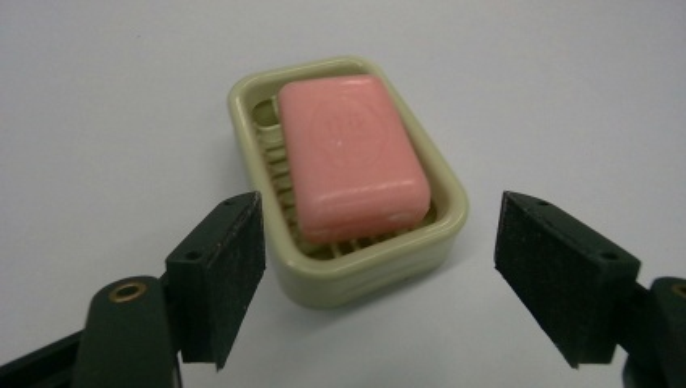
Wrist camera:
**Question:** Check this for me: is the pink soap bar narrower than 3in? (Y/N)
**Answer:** Y.

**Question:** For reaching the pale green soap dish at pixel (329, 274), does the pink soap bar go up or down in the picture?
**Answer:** down

